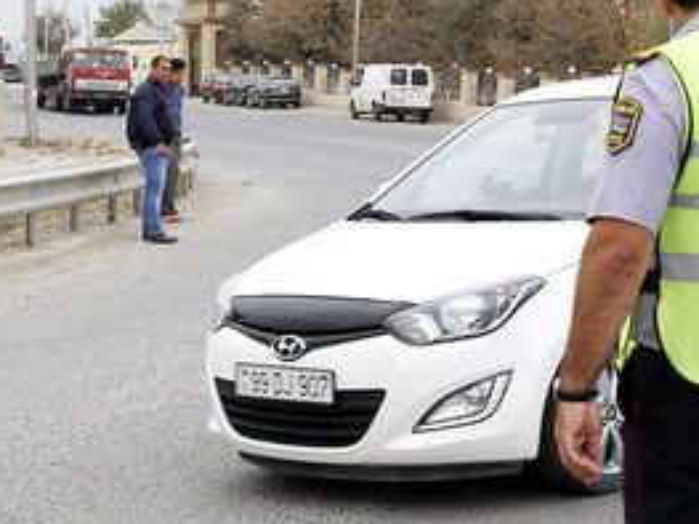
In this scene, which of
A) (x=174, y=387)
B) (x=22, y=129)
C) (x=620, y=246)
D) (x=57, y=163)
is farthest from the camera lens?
(x=22, y=129)

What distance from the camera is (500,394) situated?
7418 mm

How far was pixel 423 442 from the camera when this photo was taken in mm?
7436

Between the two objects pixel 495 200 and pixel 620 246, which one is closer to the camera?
pixel 620 246

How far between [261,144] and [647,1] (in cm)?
2388

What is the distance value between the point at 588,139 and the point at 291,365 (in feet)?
5.60

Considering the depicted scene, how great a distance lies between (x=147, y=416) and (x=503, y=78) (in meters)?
58.3

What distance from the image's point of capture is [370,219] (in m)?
8.69

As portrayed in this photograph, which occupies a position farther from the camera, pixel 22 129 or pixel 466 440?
pixel 22 129

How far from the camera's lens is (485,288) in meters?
7.52

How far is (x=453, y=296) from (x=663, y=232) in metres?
3.42

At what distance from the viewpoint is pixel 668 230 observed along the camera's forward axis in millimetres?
4069

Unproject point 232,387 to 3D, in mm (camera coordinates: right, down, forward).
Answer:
(-432, 461, 7837)

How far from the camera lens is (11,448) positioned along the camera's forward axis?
9.02 m

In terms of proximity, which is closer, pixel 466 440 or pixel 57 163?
pixel 466 440

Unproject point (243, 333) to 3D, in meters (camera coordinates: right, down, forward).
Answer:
(-0.39, 0.26, 7.81)

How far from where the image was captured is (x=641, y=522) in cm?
405

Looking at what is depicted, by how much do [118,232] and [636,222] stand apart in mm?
17596

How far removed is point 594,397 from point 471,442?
11.0 feet

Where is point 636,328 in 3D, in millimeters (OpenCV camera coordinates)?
(555, 128, 4091)

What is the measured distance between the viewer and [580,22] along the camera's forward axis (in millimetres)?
71754

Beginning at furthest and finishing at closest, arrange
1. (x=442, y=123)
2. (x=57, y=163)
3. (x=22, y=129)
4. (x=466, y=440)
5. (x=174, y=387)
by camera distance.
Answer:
(x=442, y=123)
(x=22, y=129)
(x=57, y=163)
(x=174, y=387)
(x=466, y=440)

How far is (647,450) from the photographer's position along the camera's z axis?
159 inches
